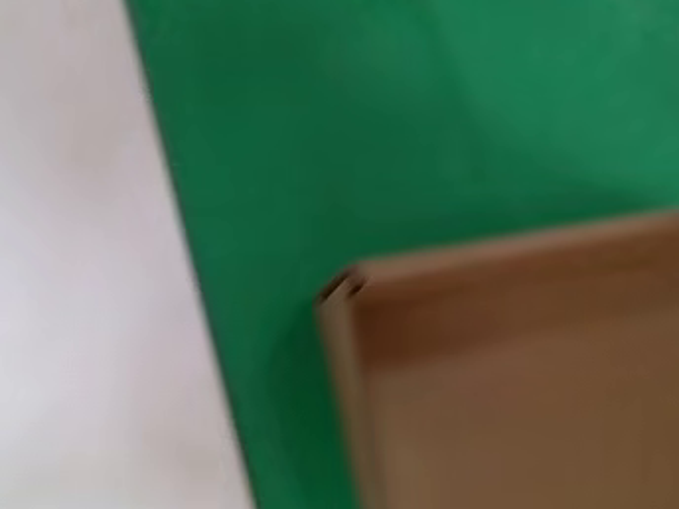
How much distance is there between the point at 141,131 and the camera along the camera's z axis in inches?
11.14

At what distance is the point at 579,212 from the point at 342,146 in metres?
0.10

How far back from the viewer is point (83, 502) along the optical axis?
24.4 cm

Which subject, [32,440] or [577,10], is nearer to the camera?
[32,440]

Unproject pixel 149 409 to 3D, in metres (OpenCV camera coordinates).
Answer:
(-0.064, 0.052, 0.257)

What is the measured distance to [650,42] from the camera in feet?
1.16

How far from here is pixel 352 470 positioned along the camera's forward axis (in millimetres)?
268

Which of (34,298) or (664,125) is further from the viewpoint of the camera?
(664,125)

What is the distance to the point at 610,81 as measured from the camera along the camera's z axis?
13.48 inches

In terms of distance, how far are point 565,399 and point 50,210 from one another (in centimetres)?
20.1

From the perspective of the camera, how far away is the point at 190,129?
28.8 centimetres

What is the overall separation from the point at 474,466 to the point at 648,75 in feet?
0.63

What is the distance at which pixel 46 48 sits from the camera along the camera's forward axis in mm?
283

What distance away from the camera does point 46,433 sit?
24.7 centimetres

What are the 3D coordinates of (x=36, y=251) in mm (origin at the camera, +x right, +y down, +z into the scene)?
(-104, -1, 262)

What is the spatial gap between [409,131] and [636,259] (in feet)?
0.33

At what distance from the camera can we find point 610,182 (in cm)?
32.8

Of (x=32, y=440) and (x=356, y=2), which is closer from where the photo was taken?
(x=32, y=440)

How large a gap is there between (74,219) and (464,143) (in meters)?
0.15

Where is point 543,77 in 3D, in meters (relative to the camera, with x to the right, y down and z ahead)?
(0.087, -0.076, 0.334)

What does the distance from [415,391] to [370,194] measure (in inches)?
3.02
